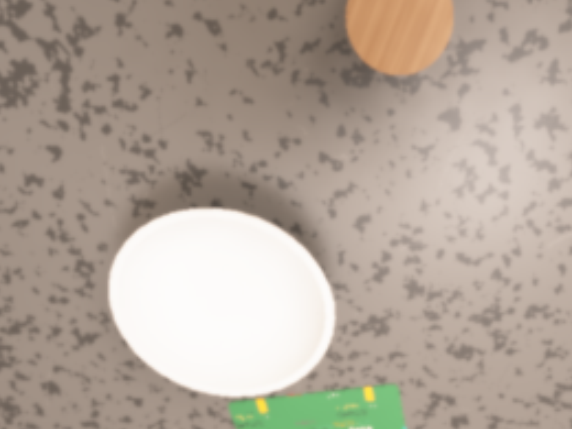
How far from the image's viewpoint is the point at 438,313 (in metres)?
0.264

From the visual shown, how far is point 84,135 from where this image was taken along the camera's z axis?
25.5cm

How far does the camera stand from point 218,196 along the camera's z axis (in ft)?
0.843

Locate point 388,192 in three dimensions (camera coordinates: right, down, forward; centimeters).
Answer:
(4.1, -0.9, 24.5)

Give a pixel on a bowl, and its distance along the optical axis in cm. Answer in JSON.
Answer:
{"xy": [221, 302], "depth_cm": 27.3}

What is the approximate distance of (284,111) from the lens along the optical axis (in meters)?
0.238

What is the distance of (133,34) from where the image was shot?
0.236m

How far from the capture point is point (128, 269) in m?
0.255

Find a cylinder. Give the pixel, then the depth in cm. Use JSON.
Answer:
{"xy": [399, 14], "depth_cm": 18.3}

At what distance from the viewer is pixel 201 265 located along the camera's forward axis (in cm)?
26.7

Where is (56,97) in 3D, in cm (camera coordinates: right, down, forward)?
(-8.3, -4.1, 25.0)

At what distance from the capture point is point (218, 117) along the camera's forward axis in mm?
243
